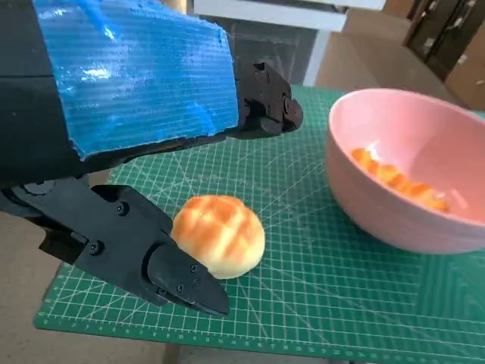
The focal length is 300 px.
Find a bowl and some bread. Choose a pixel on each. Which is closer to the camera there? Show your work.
Bowl: at (418, 133), depth ≈ 33.7 cm
Bread: at (216, 229), depth ≈ 23.1 cm
Compare the depths: 23.1 < 33.7
Answer: bread
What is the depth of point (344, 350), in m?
0.224
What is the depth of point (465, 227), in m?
0.206
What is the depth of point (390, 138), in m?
0.349
